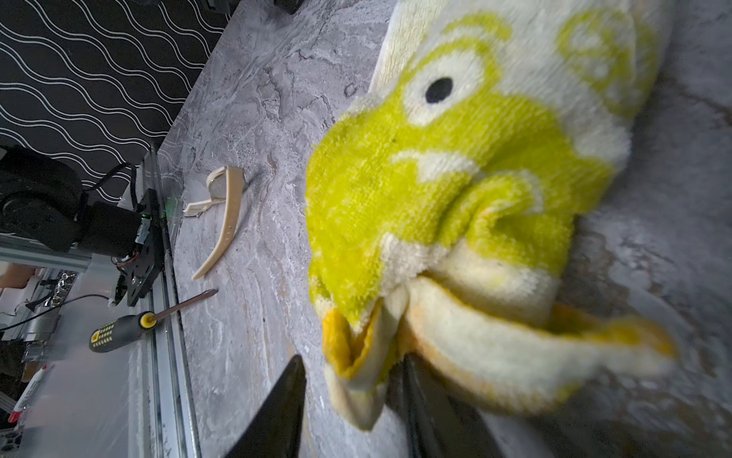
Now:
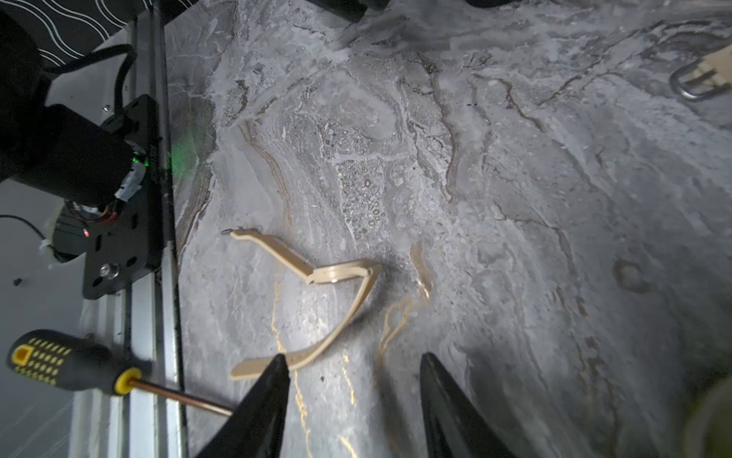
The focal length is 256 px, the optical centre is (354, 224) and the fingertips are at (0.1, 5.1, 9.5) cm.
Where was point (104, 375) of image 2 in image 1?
[134, 322]
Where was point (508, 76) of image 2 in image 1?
[298, 46]
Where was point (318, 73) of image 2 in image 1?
[224, 114]
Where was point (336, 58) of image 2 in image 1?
[231, 100]
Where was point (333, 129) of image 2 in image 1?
[232, 133]
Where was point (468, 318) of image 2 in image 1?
[291, 166]
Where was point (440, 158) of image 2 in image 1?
[276, 106]
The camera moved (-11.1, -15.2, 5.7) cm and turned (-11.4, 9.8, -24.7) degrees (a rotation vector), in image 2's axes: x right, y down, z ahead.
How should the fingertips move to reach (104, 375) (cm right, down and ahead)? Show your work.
Same point in image 1: (134, 322)
Lens distortion: small
Without the rotation = (134, 322) rotated by (11.4, -9.8, 24.7) degrees = (36, 156)
Parallax in y = 156 - 375 = -219 px
Pixels from centre = 156 - 224 = -68 px
Depth = (focal length * move down - pixels from centre * move ahead) / parallax = (256 * (-15.2) - (-68) * 5.7) / (-219) = (-3891.2 - (-387.6)) / (-219) = -3503.6 / (-219) = 16.0 cm
Right of the camera ≈ -15.6 cm
Down from the camera ≈ 8.9 cm
Offset = (right, down, depth) - fingertips = (-15.6, 8.9, 16.0) - (0.1, 5.1, 9.5) = (-15.7, 3.8, 6.5) cm
Would closing now pinch that exact spot? no
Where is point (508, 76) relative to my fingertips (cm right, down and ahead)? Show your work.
Same point in image 1: (298, 46)
Lens distortion: small
Without the rotation = (298, 46) rotated by (11.4, -9.8, 24.7) degrees = (348, -69)
Parallax in x = 348 - 508 = -160 px
Pixels from centre = 348 - 354 = -6 px
Depth = (focal length * move right - pixels from centre * move ahead) / parallax = (256 * (-11.1) - (-6) * 5.7) / (-160) = (-2841.6 - (-34.2)) / (-160) = -2807.4 / (-160) = 17.5 cm
Right of the camera ≈ 10.5 cm
Down from the camera ≈ -9.4 cm
Offset = (right, down, depth) - fingertips = (10.5, -9.4, 17.5) - (0.1, 5.1, 9.5) = (10.4, -14.5, 8.0) cm
Would closing now pinch that exact spot? no
